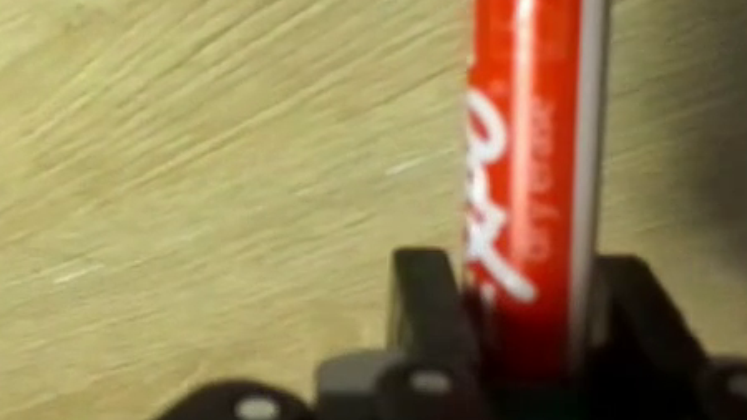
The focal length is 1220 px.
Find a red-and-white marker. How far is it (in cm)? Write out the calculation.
Location: (533, 53)
Edge pixels: (473, 39), (606, 41)
Size in the image = sqrt((606 - 473)**2 + (41 - 39)**2) = 133 px
Actual size ~ 1.5 cm
Depth = focal length * actual size / size in the image = 1220 * 1.5 / 133 = 13.8 cm
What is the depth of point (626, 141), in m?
0.274
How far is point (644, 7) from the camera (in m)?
0.251
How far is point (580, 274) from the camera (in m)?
0.151
